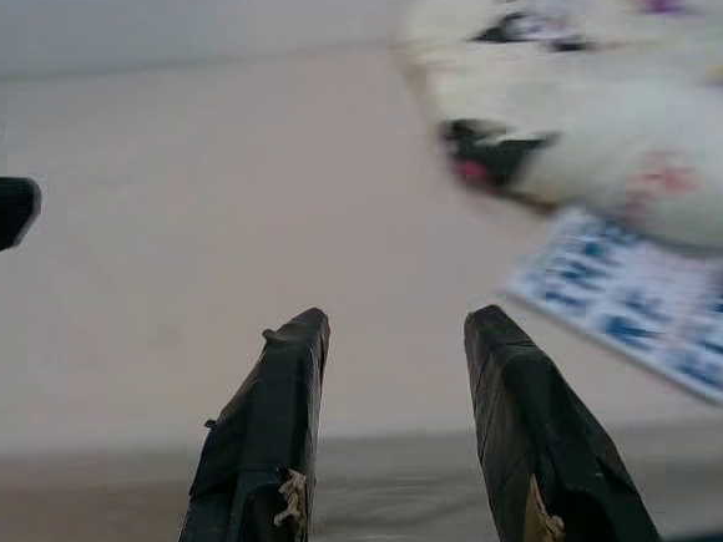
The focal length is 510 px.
Estimate depth: the point at (469, 163). Report lengths in cm.
=> around 59 cm
What's farther from the viewpoint: the point at (656, 282) or the point at (721, 41)?
=> the point at (721, 41)
Estimate how far the point at (225, 109) lies from the point at (469, 163) in the physical scene. Report lengths in cm.
=> around 48 cm
Give me the range from the camera to the point at (591, 176). Report lengths in cm.
=> around 50 cm
Measure the straight-line distance from the point at (721, 41) to the point at (272, 398). Report lengths in cm.
=> around 99 cm
What is the distance between the point at (269, 384) and the point at (656, 282), measured point to point? Report lengths in cm.
=> around 49 cm
What is the distance between the camera and the point at (225, 109)? Report lengths in cm.
=> around 87 cm
At what distance from the camera does the point at (269, 384) appear? Report lengths in cm.
=> around 7 cm
